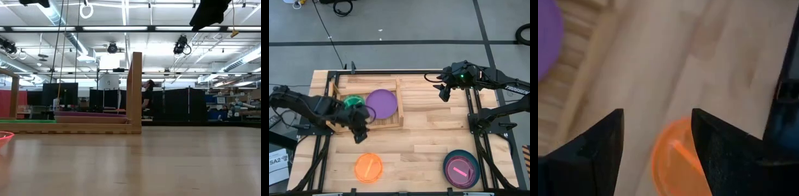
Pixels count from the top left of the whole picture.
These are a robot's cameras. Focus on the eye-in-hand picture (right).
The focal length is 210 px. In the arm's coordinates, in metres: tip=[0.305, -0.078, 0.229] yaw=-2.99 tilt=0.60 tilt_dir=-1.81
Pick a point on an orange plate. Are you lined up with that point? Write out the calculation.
Orange plate: at (675, 157)
Going straight down, the gripper lands at: (611, 122)
Gap right in the picture ≈ 0.111 m
Gap up in the picture ≈ -0.059 m
Picture right, in the arm's axes = (cos(yaw), sin(yaw)) = (cos(-2.99), sin(-2.99)) = (-0.989, -0.151)
Picture up, in the arm's axes = (-sin(yaw), cos(yaw)) = (0.151, -0.989)
Move = gap right × picture right + gap up × picture up = 0.111 × (-0.989, -0.151) + (-0.059) × (0.151, -0.989) = (-0.119, 0.042) m
New position = tip + move = (0.305, -0.078) + (-0.119, 0.042) = (0.186, -0.036) m
Length of the move = √((-0.119)² + 0.042²) = 0.126 m
Lined up (within 0.02 m)? 0.126 ≥ 0.02, so no
